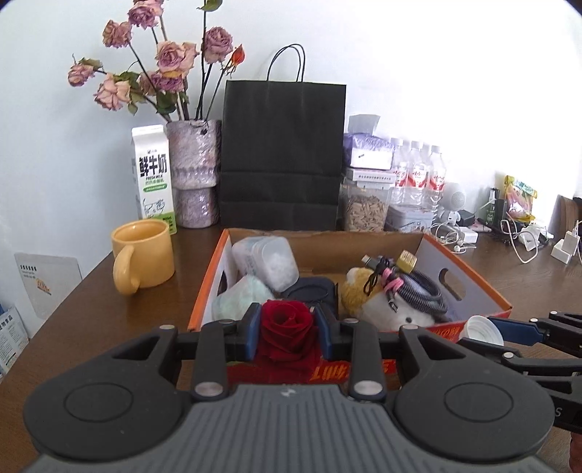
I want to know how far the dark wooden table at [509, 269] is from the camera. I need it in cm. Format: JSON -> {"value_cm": 44.8}
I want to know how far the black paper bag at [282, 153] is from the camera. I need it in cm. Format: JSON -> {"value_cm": 53.2}
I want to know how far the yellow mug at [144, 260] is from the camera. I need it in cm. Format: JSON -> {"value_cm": 33.6}
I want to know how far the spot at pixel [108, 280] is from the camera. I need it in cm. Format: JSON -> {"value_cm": 36.0}
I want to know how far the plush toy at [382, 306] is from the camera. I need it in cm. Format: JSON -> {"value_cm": 25.9}
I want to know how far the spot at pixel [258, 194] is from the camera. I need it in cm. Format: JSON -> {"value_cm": 56.3}
